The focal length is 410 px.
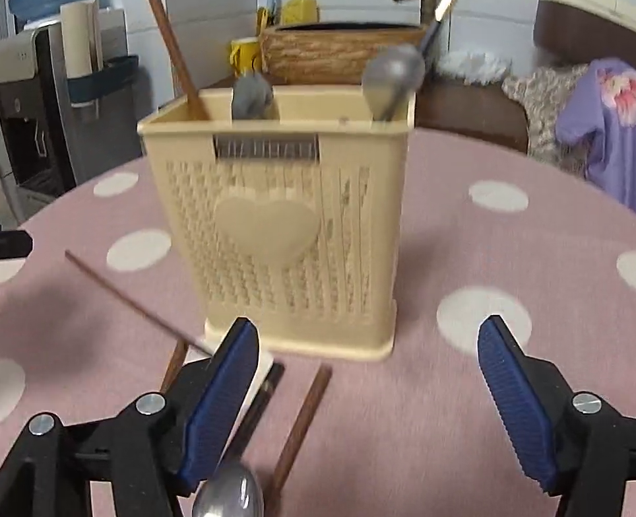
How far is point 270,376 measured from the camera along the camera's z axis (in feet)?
0.810

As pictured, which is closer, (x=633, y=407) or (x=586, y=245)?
(x=633, y=407)

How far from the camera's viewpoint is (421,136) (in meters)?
0.581

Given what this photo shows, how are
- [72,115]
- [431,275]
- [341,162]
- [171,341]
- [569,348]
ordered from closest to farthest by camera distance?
[341,162], [569,348], [171,341], [431,275], [72,115]

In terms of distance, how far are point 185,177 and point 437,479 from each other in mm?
207

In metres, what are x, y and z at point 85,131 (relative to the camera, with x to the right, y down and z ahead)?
(-0.577, -0.287, 0.838)

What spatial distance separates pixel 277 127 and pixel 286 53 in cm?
63.4

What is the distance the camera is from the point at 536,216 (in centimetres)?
38.1

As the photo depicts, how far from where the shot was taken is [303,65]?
2.321 feet

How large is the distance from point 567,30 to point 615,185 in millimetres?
394

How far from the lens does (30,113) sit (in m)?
0.751

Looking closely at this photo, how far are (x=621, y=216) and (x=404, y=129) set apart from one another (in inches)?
14.59

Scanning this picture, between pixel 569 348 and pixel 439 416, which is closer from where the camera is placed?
pixel 439 416

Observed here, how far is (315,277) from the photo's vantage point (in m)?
0.227

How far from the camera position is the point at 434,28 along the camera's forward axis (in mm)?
197

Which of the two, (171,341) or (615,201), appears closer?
(171,341)

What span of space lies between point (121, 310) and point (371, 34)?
2.017ft

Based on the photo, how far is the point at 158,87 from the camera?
90.8 cm

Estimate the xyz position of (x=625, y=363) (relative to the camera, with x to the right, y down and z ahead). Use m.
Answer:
(0.212, 0.081, 0.219)

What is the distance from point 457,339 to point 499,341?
0.181 m

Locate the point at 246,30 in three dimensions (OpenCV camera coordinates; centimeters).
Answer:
(-23.3, -67.2, 106.5)

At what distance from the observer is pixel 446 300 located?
0.975 ft

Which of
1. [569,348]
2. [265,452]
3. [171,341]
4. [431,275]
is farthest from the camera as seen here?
[431,275]
